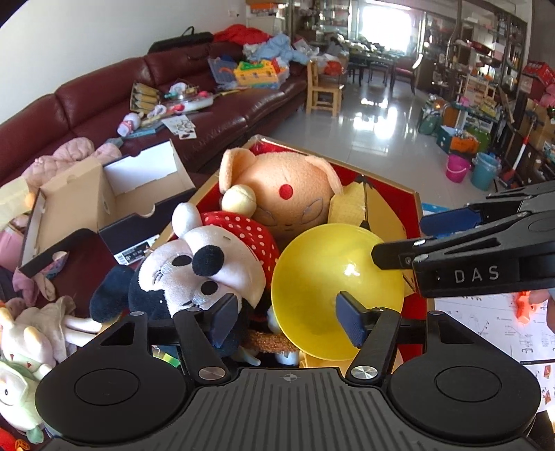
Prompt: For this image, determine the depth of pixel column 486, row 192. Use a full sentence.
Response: Relative to the camera, pixel column 486, row 192 sits at a depth of 5.3 ft.

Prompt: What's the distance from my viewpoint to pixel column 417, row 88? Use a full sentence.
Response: From the viewpoint of this photo, pixel column 417, row 88 is 13.4 ft away.

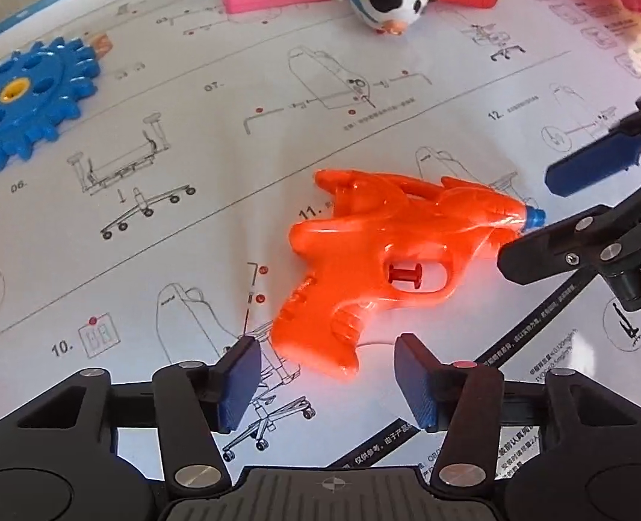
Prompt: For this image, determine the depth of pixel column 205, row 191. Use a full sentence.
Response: Relative to the camera, pixel column 205, row 191 sits at a depth of 0.7 ft.

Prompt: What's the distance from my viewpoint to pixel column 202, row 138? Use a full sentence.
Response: From the viewpoint of this photo, pixel column 202, row 138 is 0.8 ft away.

